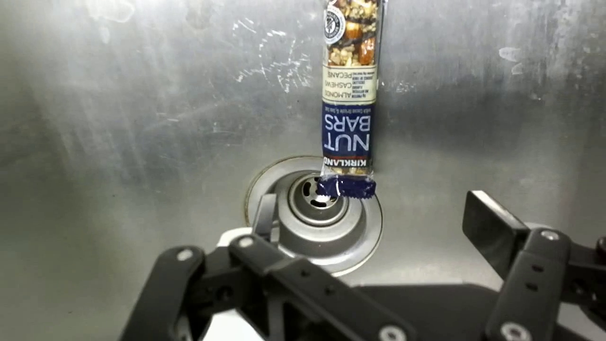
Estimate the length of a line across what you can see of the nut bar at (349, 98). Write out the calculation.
Actual size ≈ 3.4 cm
Edges: (322, 97), (375, 99)
Size in the image = √((375 − 322)² + (99 − 97)²) = 53 px
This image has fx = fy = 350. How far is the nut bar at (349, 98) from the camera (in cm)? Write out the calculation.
Distance from the camera = focal length × actual size / size in the image = 350 × 3.4 / 53 = 22.5 cm
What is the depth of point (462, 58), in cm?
21.4
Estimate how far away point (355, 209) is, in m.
0.29
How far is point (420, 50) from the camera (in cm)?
21.6
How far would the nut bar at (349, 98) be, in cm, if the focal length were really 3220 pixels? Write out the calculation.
Distance from the camera = focal length × actual size / size in the image = 3220 × 3.4 / 53 = 206.6 cm
